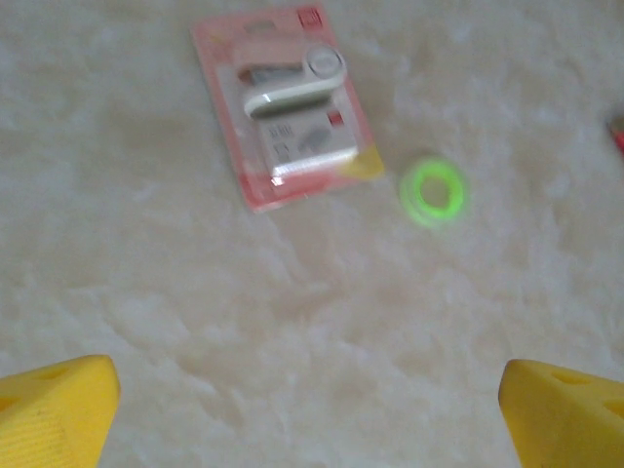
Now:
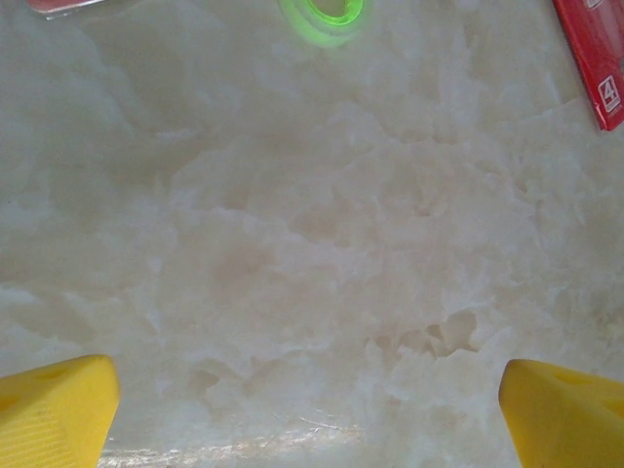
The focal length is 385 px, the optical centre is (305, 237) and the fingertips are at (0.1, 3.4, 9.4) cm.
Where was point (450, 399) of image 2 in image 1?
out of view
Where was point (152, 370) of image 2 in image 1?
out of view
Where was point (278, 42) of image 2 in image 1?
[396, 225]
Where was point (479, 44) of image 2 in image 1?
[568, 222]
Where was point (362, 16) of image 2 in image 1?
[461, 205]
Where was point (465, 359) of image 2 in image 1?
out of view
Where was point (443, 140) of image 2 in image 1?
[532, 301]
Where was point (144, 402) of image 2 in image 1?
out of view
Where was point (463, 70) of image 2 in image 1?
[553, 244]
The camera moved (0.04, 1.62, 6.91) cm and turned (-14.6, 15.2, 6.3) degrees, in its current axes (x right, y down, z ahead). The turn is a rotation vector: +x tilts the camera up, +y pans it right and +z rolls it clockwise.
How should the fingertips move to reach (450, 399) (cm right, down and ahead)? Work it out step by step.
Same point in image 1: out of view, so can't triangulate
Depth by eye ≈ 23.3 cm
Right of the camera ≈ 8.9 cm
Down from the camera ≈ 9.9 cm
Offset = (right, down, depth) - fingertips = (8.9, 9.9, 23.3) - (0.1, 3.4, 9.4) = (8.8, 6.5, 13.9) cm
Would closing now pinch that exact spot? no
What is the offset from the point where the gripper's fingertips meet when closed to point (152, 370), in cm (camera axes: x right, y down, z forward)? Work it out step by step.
Same point in image 1: out of view, so can't triangulate
Depth by eye ≈ 16.1 cm
Right of the camera = (x - centre x) * depth / focal length = (152 - 305) * 16.1 / 385 = -6.4 cm
Down from the camera = (y - centre y) * depth / focal length = (370 - 237) * 16.1 / 385 = 5.6 cm
Offset = (right, down, depth) - fingertips = (-6.4, 5.6, 16.1) - (0.1, 3.4, 9.4) = (-6.5, 2.2, 6.7) cm
Would closing now pinch that exact spot? no
